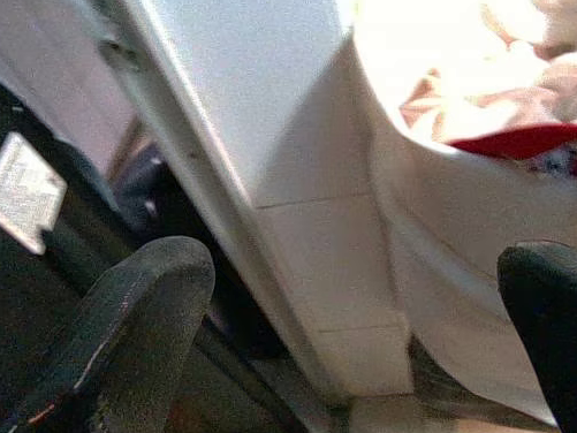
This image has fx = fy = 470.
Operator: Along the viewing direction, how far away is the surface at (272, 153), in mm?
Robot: 422 mm.
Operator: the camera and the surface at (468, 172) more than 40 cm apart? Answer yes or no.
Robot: No.
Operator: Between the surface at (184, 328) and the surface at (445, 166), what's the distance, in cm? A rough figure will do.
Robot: 17 cm.
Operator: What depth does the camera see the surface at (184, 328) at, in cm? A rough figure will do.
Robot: 9 cm.
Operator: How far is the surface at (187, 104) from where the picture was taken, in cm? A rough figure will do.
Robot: 38 cm.
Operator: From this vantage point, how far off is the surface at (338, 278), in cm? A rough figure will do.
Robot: 57 cm.
